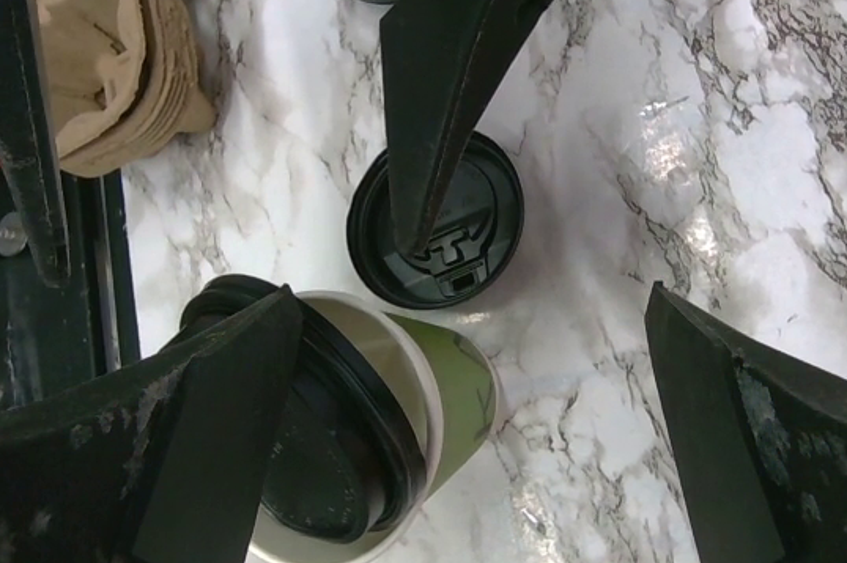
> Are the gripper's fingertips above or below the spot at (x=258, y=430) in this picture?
above
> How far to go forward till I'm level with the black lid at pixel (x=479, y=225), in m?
about 0.113 m
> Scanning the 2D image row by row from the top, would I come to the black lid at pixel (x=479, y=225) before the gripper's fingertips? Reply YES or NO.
YES
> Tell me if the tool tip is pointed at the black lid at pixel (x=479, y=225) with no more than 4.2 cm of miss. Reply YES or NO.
NO
